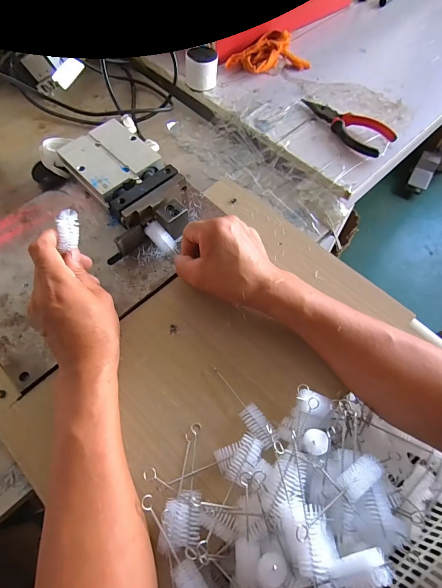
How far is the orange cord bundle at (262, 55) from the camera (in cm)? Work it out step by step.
Edge pixels: (226, 68), (307, 61)
Real size across the line of sight: about 14.2 cm
Size in the image = sqrt((307 - 226)^2 + (68 - 61)^2) = 81 px
Focal length: about 330 px
Distance = focal length * real size / size in the image = 330 * 14.2 / 81 = 57.9 cm
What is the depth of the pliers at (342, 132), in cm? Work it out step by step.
Edge pixels: (302, 98), (391, 143)
Real size across the line of sight: about 15.0 cm
Size in the image = sqrt((391 - 302)^2 + (143 - 98)^2) = 100 px
Distance = focal length * real size / size in the image = 330 * 15.0 / 100 = 49.5 cm
